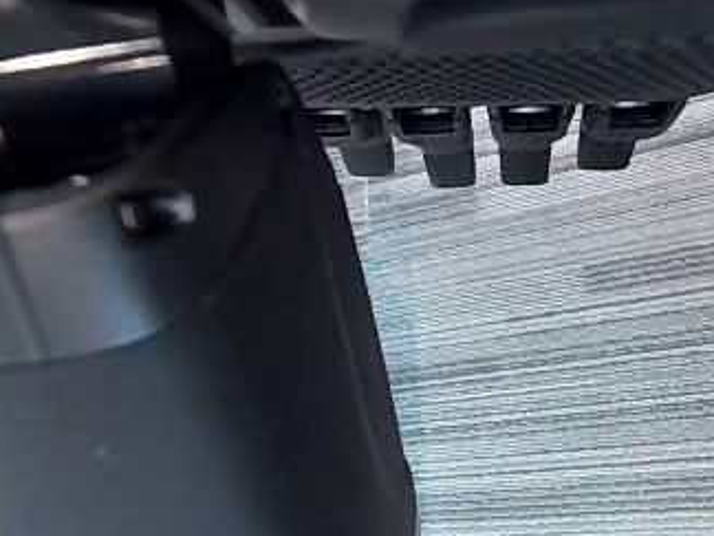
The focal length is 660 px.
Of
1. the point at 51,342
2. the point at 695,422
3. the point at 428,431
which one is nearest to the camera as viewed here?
the point at 51,342

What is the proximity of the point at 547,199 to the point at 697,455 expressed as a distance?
10.72 inches

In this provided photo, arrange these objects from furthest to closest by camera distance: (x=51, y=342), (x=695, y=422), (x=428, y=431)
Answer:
(x=428, y=431)
(x=695, y=422)
(x=51, y=342)

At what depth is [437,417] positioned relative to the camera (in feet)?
2.13

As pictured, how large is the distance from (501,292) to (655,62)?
59.3 centimetres

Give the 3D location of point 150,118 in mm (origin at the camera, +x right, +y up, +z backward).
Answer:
(-15, 11, -53)

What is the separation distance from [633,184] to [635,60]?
59.2cm

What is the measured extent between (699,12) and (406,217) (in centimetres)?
67.1

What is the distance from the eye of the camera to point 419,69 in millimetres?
67

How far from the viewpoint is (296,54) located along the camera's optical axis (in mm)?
63

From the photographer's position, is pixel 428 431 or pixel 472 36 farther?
pixel 428 431

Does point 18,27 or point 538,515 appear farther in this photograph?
point 538,515

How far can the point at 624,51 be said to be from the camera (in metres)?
0.06

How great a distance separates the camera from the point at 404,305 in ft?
2.27

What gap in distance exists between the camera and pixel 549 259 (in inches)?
24.73

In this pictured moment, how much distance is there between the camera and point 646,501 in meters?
0.54

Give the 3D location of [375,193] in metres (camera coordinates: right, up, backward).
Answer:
(0.023, 0.082, -0.741)

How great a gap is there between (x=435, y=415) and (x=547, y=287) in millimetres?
168

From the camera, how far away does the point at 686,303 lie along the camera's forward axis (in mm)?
558

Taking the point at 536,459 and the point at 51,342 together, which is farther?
the point at 536,459

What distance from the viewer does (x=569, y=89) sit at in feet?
0.23

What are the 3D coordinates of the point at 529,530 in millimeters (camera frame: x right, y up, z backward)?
(157, -239, -587)

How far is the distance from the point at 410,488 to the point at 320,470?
0.103ft
